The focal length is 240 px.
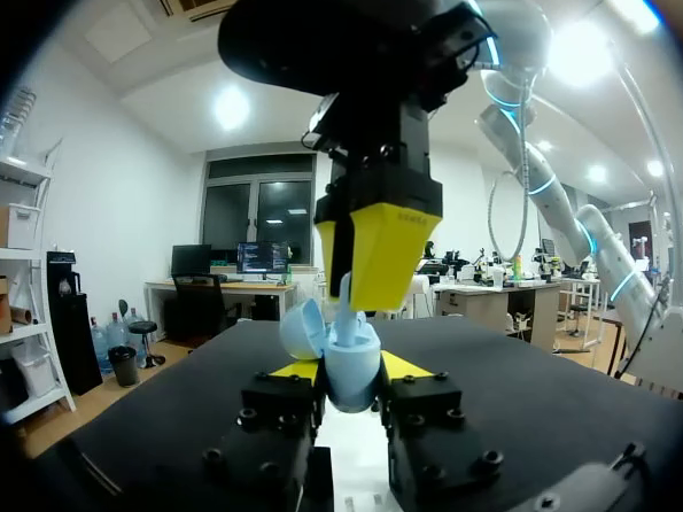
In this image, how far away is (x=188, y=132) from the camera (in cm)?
206.8

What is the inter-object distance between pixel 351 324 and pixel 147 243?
106.46 inches

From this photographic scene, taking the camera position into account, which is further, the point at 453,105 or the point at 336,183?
the point at 453,105

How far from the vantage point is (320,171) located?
2774mm

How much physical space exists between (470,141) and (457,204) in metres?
0.865

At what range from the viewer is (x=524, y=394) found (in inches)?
7.87

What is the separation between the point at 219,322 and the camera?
5.197ft

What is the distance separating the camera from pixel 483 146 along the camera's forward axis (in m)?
2.524

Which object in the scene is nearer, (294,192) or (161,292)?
(161,292)

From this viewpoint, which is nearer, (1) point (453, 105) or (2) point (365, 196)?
(2) point (365, 196)

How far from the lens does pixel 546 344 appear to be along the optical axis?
1314 mm

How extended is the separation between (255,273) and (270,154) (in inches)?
60.68

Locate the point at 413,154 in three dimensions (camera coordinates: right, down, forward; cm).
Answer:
(2.4, -3.4, 7.3)

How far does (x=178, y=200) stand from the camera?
240.6 centimetres

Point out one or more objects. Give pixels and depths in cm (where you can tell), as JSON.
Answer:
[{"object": "small pale earbud", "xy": [346, 289]}, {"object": "pale blue earbud case", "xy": [351, 371], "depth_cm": 9.6}]

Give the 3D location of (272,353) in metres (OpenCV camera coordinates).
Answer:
(-0.133, 0.185, 0.423)

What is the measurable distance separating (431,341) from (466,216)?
2604 millimetres

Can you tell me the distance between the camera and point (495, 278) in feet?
4.706
